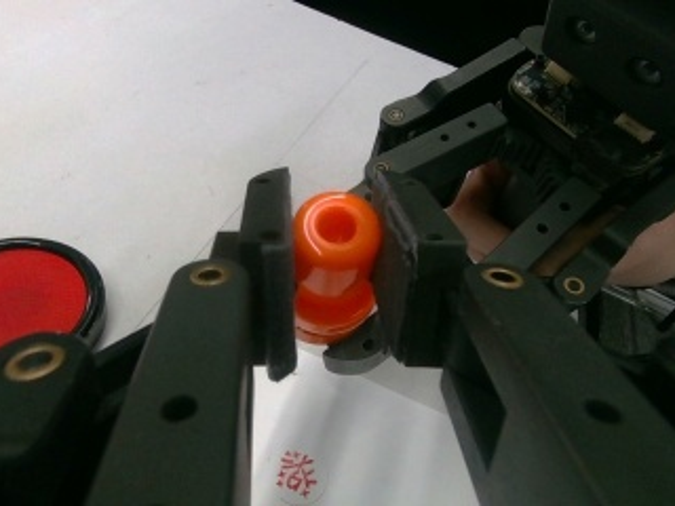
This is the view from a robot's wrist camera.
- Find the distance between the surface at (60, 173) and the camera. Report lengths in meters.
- Approximately 0.232 meters
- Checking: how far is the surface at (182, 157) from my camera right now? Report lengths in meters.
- Approximately 0.268 meters
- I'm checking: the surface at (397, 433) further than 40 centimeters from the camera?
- No
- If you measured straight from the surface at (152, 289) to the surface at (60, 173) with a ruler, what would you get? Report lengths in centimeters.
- Approximately 9.1 centimeters
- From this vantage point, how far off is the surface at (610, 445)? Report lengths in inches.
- Approximately 1.9 inches
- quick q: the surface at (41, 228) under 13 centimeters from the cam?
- No
